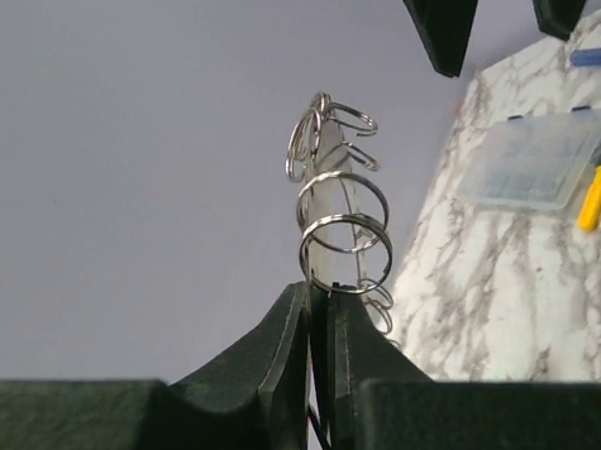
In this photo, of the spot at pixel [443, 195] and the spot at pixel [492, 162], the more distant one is the spot at pixel [443, 195].
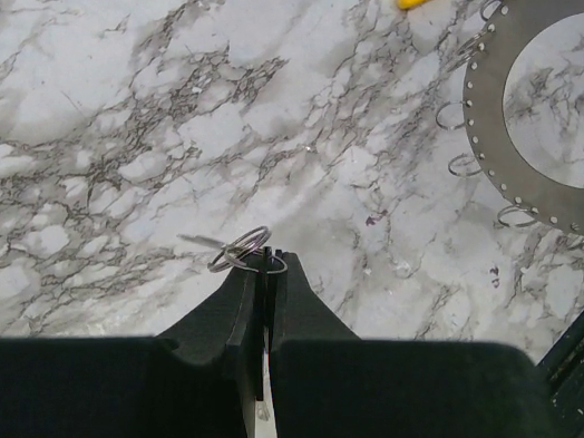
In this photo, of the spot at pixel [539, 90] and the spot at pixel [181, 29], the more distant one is the spot at pixel [539, 90].
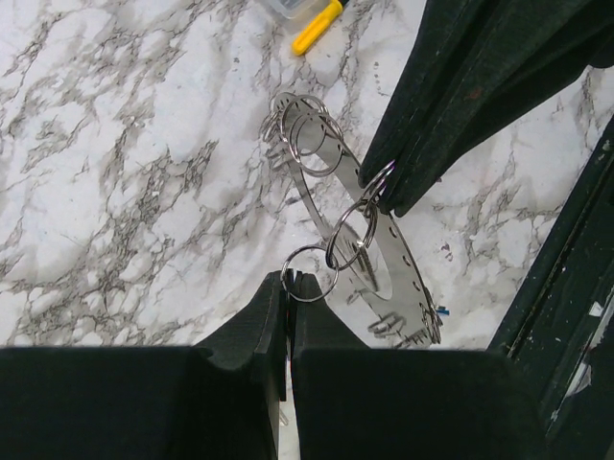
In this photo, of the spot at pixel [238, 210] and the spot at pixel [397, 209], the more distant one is the spot at pixel [238, 210].
